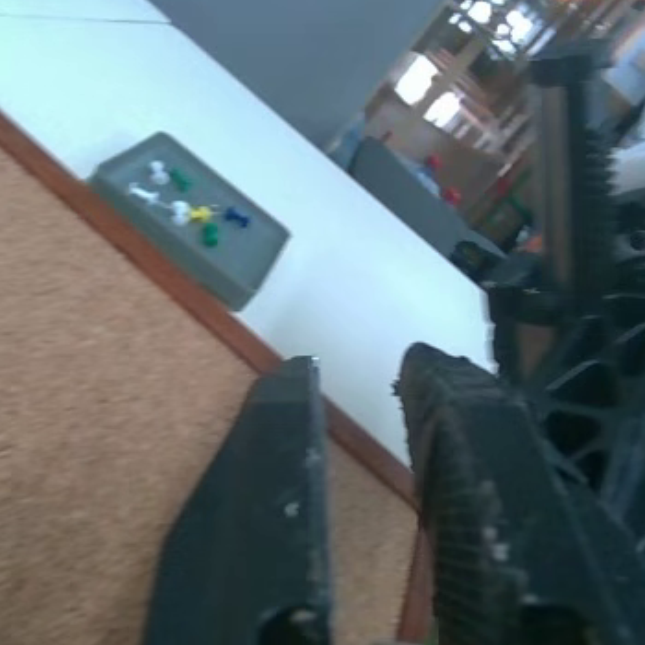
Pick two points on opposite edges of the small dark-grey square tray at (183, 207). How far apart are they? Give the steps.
True size ≈ 8.9 cm
Edge pixels: (119, 155), (267, 276)
Size in pixels = √((267 − 119)² + (276 − 155)²) = 191 px
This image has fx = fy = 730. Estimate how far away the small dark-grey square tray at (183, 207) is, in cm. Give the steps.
Distance = focal length × true size / size in pixels = 730 × 8.9 / 191 = 34.0 cm
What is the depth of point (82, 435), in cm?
19.4
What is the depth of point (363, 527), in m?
0.245
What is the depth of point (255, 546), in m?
0.063
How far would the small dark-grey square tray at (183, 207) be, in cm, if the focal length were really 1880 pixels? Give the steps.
Distance = focal length × true size / size in pixels = 1880 × 8.9 / 191 = 87.6 cm
